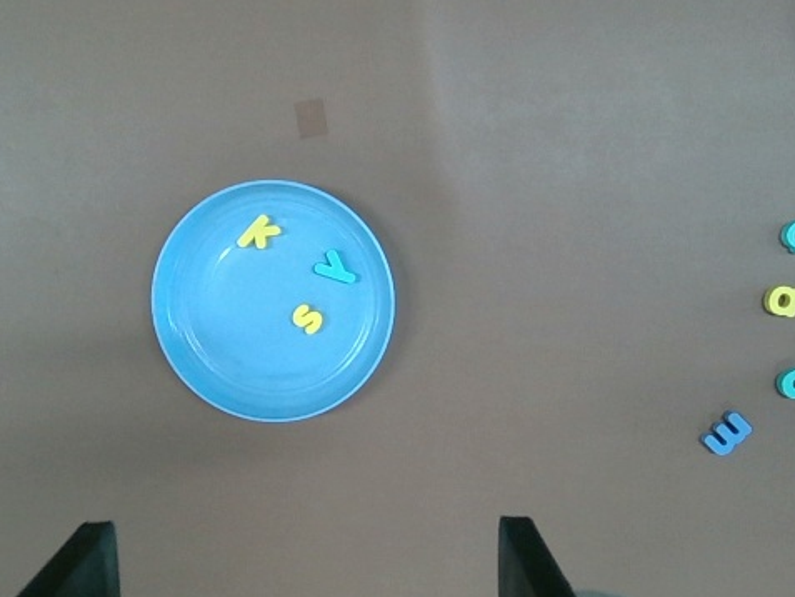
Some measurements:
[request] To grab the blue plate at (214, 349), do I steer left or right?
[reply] Left
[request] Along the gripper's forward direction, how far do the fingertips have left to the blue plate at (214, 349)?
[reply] Approximately 0.381 metres
